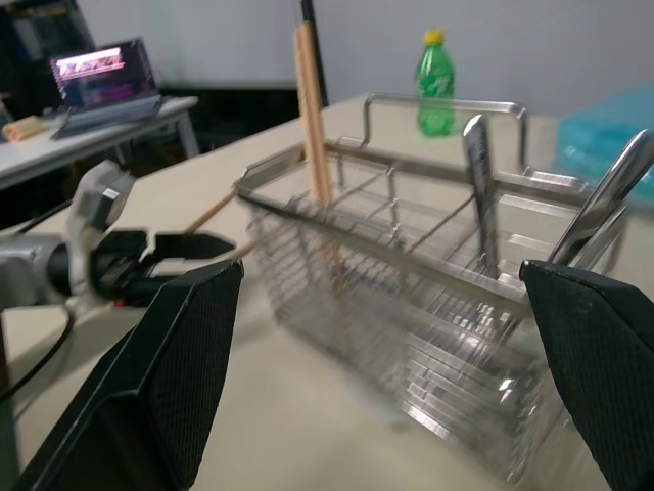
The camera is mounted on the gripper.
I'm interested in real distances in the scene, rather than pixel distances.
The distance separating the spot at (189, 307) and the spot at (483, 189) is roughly 19cm.
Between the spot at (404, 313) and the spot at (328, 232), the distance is 6cm.
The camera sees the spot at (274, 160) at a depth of 29cm.
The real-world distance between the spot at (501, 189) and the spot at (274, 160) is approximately 15cm.
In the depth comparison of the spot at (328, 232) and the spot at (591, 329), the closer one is the spot at (591, 329).
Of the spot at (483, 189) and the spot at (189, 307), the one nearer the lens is the spot at (189, 307).
